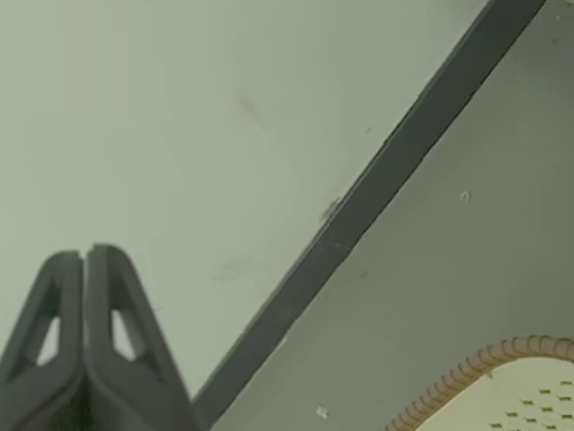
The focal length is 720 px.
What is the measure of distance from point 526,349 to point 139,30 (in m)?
0.344

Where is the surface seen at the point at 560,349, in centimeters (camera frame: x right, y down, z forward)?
(12.7, 6.6, 40.7)

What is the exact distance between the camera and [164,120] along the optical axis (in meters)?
0.622

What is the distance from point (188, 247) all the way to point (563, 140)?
0.315 m

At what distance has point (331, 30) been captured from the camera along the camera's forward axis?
626 mm

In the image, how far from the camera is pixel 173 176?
660 millimetres

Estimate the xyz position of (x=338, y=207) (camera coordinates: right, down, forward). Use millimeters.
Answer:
(46, -7, 748)

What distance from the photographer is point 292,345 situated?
32.24 inches

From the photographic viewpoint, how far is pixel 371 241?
2.523 feet

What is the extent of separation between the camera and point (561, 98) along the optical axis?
65.1 cm

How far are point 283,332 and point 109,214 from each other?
263 mm

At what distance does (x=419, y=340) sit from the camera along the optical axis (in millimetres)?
686

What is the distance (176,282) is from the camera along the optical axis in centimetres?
74.0

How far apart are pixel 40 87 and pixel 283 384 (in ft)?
1.397

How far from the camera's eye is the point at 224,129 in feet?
2.130

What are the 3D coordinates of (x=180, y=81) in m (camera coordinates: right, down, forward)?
(-0.085, -0.111, 0.604)

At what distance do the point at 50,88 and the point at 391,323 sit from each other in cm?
37.4
